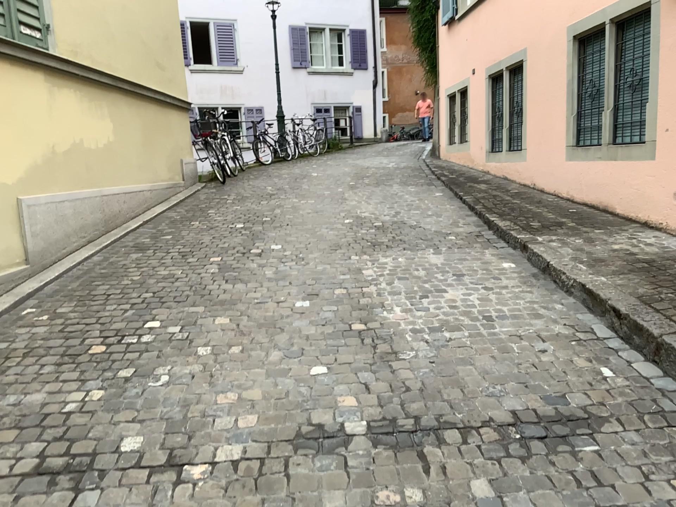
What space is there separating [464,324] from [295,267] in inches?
64.3

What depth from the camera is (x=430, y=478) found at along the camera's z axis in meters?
2.03

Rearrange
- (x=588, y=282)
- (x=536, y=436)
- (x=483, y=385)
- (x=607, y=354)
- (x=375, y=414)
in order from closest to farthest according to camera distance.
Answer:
(x=536, y=436) → (x=375, y=414) → (x=483, y=385) → (x=607, y=354) → (x=588, y=282)

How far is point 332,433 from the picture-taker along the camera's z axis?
7.59 ft

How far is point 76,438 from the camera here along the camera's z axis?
7.64 feet

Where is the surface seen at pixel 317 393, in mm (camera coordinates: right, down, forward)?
(-72, 651, 2619)

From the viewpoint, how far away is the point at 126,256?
4875 millimetres

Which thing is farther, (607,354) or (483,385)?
(607,354)

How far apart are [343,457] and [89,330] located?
1986 mm

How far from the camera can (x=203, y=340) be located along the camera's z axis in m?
3.22

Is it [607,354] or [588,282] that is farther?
[588,282]

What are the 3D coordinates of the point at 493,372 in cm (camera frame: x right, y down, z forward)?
(79, 58, 274)

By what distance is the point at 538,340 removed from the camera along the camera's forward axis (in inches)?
120

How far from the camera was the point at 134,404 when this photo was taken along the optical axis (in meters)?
2.57

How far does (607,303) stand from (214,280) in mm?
2674

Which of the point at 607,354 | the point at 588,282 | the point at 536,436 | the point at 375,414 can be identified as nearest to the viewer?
the point at 536,436

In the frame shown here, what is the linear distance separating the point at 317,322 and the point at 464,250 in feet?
6.28

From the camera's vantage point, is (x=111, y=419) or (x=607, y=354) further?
(x=607, y=354)

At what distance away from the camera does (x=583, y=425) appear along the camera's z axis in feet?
7.54

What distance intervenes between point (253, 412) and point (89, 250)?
3062 millimetres

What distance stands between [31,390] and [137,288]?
1.46 metres

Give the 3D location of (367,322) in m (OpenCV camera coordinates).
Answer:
(0.21, 0.41, 3.39)

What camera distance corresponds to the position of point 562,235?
15.8ft
